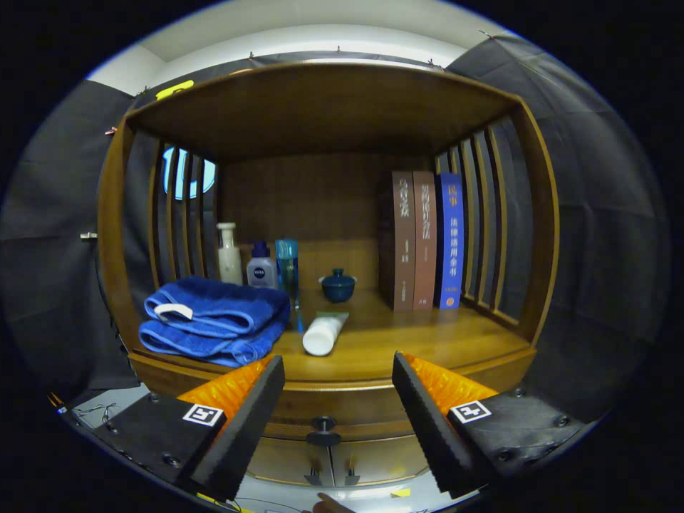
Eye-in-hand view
* **straight-line distance pixel 435,270 to the cream pump bottle seen at 229,254:** 38 cm.
* **the folded blue towel seen at 212,320 depth from viewpoint:** 23 cm.
* **distance from camera to the small dark lidded pot seen at 338,285:** 42 cm.
* **distance camera to the cream pump bottle seen at 229,254:** 40 cm.
* **dist pixel 221,237 to the small dark lidded pot seen at 338,285:** 24 cm.
* **camera depth of pixel 442,203:** 36 cm.
* **camera depth of pixel 482,340:** 25 cm.
* **distance from camera to pixel 435,270:** 39 cm.
